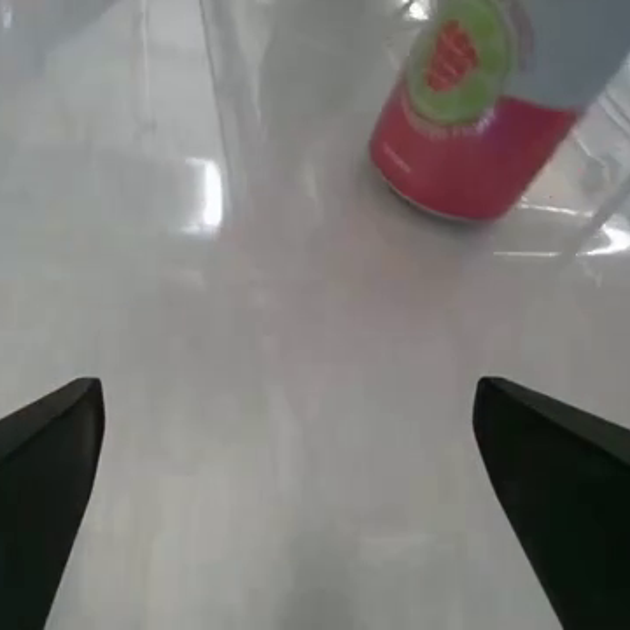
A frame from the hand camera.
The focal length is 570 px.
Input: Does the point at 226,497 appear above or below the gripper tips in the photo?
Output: The point at 226,497 appears below the gripper tips in the photo.
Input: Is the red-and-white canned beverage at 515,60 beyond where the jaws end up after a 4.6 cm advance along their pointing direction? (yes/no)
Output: yes
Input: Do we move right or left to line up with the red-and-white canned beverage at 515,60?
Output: To center on the red-and-white canned beverage at 515,60, the arm must translate right.
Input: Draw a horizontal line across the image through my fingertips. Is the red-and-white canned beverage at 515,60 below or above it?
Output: In the image, the red-and-white canned beverage at 515,60 is above the fingertips.
